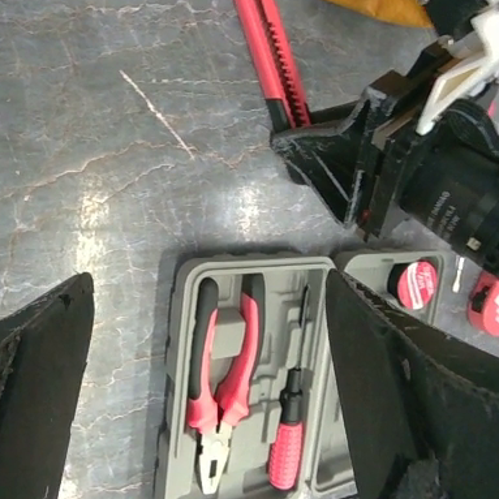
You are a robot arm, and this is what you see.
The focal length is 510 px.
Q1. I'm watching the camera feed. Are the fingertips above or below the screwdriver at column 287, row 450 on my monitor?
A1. above

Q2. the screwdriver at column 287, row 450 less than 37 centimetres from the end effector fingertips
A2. yep

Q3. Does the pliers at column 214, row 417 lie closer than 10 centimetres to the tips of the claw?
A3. nope

